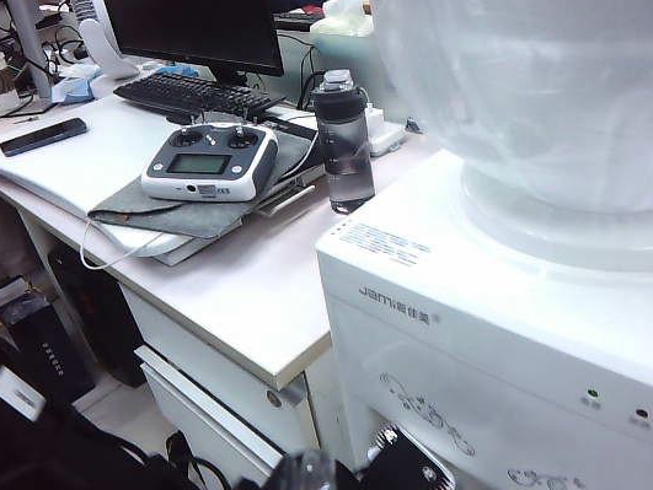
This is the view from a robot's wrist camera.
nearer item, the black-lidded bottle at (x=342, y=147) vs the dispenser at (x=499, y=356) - the dispenser
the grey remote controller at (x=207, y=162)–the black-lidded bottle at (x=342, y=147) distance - 19.2 centimeters
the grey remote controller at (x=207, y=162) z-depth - 79.4 centimeters
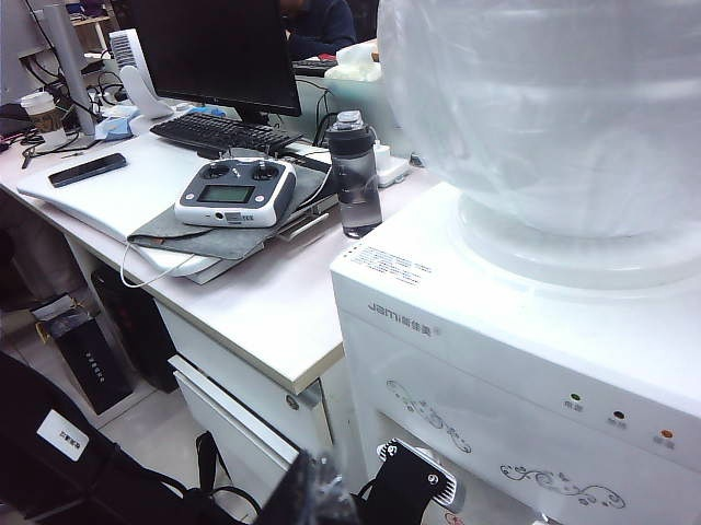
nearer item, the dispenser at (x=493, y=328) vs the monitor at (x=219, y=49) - the dispenser
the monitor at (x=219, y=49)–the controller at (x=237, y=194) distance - 44.9 centimeters
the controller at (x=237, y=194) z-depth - 78.7 centimeters
